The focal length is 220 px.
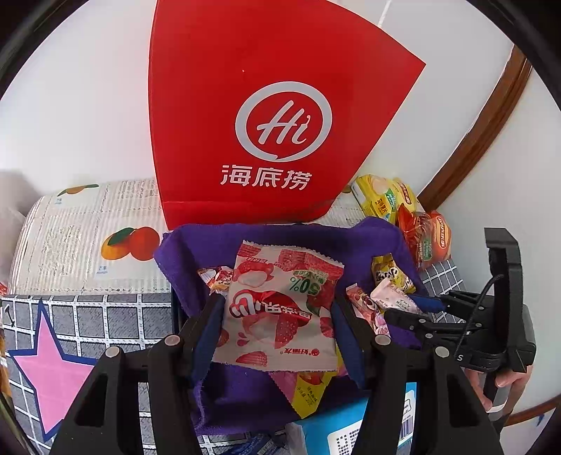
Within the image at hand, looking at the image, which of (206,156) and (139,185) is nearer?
(206,156)

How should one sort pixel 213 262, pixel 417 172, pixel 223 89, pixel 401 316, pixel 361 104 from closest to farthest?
pixel 223 89
pixel 361 104
pixel 401 316
pixel 213 262
pixel 417 172

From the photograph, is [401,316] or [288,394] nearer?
[288,394]

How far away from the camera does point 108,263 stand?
0.656ft

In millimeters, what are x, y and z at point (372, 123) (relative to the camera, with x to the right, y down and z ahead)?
(94, -118, 173)

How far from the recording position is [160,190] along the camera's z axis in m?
0.196

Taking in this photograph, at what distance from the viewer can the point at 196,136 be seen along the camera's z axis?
15.4 cm

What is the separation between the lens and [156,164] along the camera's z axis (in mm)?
166

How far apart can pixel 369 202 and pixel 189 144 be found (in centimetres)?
31.8

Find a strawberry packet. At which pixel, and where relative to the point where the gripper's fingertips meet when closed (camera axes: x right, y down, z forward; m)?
(280, 307), offset (0.002, -0.002, -0.026)

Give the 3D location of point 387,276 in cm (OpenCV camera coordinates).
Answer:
(14.8, 4.5, 25.6)

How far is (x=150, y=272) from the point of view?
0.700 ft

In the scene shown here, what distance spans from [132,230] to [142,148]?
0.393 feet

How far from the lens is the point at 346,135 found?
184mm

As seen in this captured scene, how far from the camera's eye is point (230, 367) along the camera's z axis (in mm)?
184

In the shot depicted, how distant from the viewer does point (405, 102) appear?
10.92 inches

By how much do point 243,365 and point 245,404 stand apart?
0.385ft
